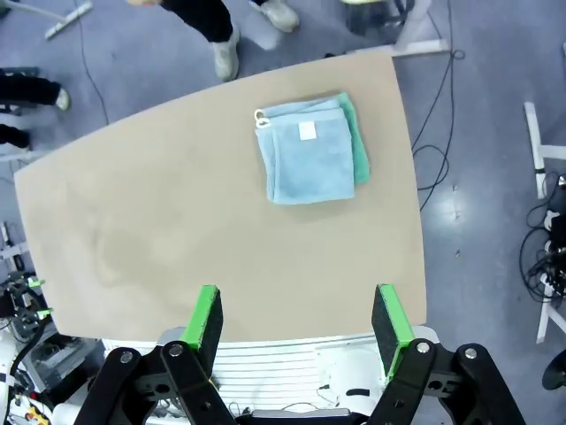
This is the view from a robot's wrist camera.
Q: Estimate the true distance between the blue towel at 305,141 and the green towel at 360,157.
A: About 0.11 metres
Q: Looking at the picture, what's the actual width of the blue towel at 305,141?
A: About 0.18 metres
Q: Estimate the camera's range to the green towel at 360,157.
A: About 0.60 metres
